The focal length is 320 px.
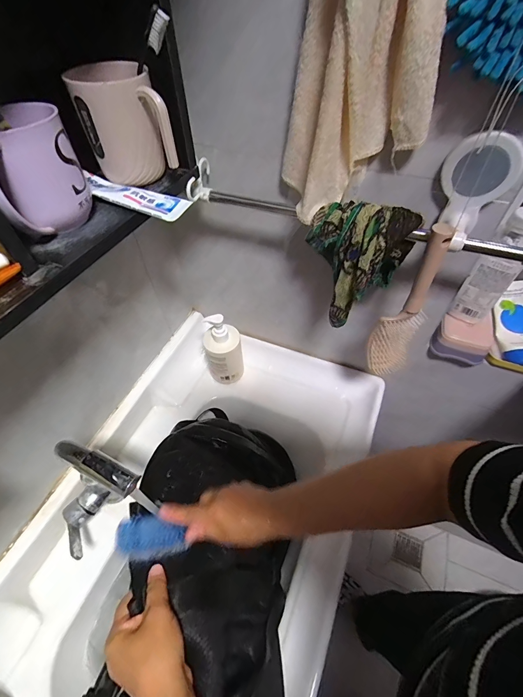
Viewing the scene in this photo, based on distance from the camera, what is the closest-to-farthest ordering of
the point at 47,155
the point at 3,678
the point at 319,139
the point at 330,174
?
the point at 47,155, the point at 319,139, the point at 330,174, the point at 3,678

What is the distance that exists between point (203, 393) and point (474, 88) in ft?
2.148

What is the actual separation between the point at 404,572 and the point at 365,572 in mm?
134

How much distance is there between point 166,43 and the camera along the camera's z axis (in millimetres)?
325

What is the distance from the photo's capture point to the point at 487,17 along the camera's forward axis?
257mm

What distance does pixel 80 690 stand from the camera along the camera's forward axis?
0.463 metres

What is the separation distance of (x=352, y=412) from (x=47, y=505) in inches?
22.94

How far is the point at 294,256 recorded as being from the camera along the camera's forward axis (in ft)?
1.829

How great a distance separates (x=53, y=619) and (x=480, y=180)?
0.842 meters

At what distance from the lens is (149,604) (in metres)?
0.335

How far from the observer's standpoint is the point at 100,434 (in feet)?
1.938

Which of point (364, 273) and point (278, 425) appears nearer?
point (364, 273)

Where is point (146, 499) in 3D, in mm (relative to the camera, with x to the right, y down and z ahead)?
(-144, 190, 399)

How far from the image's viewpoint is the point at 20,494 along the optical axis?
47.8cm

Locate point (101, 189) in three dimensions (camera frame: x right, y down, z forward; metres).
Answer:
(-0.185, -0.184, 0.368)

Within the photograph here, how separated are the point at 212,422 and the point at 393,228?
0.445 metres

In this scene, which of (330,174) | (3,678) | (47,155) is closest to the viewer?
(47,155)

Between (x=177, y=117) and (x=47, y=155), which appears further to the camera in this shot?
(x=177, y=117)

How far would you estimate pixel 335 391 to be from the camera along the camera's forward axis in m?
0.694

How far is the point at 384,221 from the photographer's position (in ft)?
1.217

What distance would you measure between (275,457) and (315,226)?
417 mm

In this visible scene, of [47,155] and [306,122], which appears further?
[306,122]

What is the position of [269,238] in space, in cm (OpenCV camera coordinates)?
(1.4, -19.0, 54.9)
